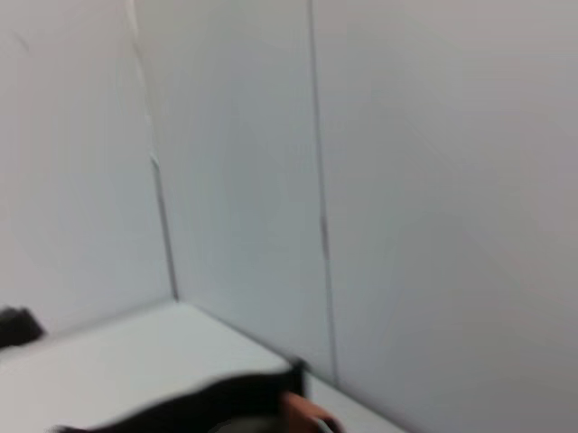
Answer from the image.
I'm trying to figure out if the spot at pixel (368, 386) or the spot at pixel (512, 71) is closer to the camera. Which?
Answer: the spot at pixel (512, 71)
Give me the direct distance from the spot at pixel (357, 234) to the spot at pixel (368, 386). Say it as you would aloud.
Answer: eighteen centimetres
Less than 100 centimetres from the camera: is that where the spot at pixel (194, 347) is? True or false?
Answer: true
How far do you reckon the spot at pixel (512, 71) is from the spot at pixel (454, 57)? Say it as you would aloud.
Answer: five centimetres
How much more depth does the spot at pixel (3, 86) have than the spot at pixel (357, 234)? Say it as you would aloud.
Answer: seventeen centimetres
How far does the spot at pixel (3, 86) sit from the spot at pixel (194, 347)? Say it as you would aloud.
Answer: forty-five centimetres
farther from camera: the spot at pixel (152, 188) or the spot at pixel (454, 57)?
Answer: the spot at pixel (152, 188)
